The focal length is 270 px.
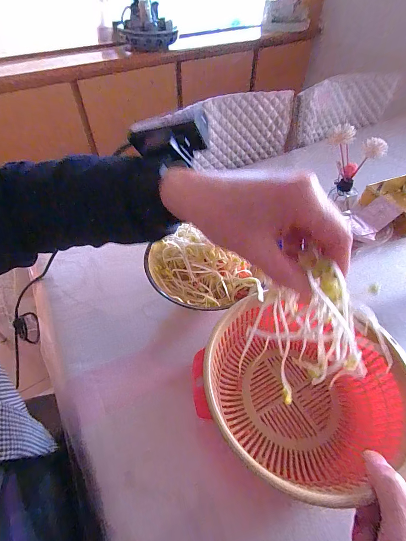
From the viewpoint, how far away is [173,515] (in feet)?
0.911

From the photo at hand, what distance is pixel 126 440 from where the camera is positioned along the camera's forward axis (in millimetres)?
323

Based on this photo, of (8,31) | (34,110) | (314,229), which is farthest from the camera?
(8,31)

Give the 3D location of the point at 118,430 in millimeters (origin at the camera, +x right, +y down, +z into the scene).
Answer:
(-101, 193, 328)

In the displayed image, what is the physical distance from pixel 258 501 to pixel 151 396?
164 mm

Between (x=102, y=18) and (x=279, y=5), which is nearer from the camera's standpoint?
(x=102, y=18)

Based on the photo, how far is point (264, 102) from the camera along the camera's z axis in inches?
29.40

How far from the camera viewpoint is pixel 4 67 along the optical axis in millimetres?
1027

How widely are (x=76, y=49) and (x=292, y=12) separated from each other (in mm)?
1051

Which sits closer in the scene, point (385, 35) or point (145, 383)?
point (145, 383)

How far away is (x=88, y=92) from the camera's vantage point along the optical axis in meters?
1.041

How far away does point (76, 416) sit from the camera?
33.4 cm

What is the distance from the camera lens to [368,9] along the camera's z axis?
133.5 centimetres

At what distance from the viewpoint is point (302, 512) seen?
276mm

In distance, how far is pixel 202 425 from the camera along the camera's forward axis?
341 millimetres

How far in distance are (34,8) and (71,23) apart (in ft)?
0.437

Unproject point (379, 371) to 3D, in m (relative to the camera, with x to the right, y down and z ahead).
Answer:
(0.205, 0.117, 0.316)

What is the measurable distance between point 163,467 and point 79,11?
1589 mm

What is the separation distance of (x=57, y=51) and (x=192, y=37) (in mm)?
668

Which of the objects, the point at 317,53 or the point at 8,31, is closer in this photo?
the point at 8,31

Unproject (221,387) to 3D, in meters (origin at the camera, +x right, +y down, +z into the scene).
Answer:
(0.023, 0.147, 0.342)

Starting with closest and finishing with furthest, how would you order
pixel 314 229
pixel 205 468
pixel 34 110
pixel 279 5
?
pixel 314 229 < pixel 205 468 < pixel 34 110 < pixel 279 5

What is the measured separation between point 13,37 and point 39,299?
1.310 m
